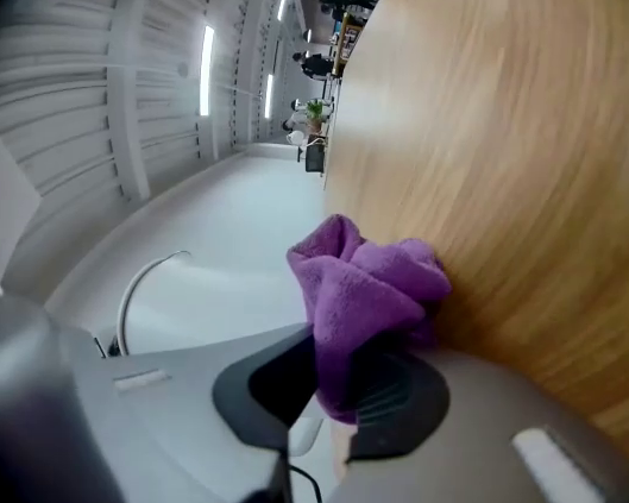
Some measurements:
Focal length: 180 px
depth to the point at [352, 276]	8 centimeters
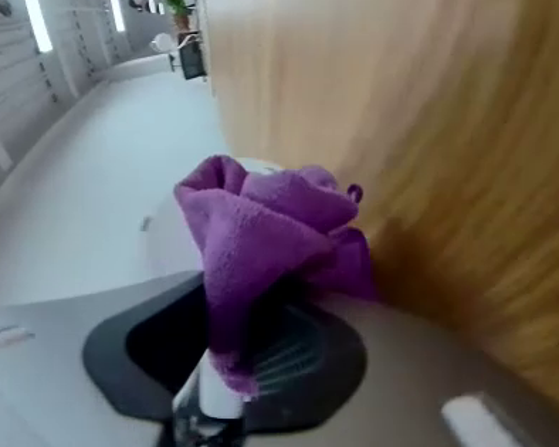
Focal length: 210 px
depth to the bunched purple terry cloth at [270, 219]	9 centimeters
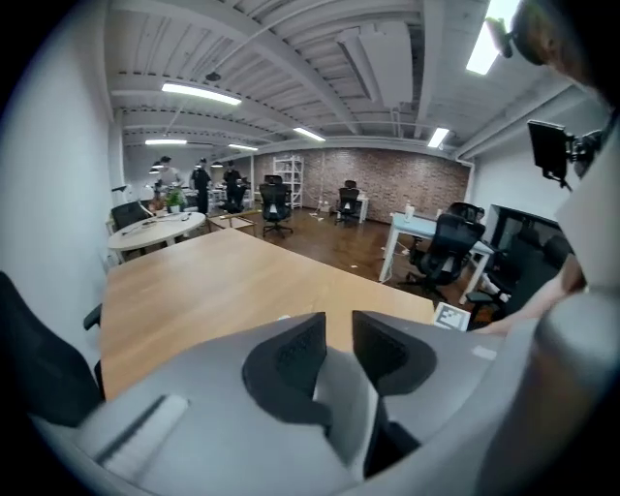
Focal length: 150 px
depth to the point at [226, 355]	6 centimeters
